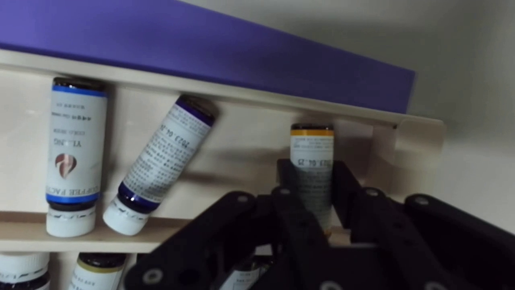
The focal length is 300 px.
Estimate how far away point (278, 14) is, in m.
0.18
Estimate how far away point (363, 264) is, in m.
0.09
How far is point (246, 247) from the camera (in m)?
0.12
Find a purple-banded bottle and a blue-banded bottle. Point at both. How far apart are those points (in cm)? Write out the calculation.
Purple-banded bottle: pixel (166, 151), depth ~ 15.3 cm
Blue-banded bottle: pixel (76, 141), depth ~ 14.2 cm
Difference in the image plane ~ 4.0 cm
Depth difference = 15.3 - 14.2 = 1.1 cm
Straight-line distance = sqrt(difference in the image plane**2 + depth difference**2) = sqrt(4.0**2 + 1.1**2) = 4.1 cm
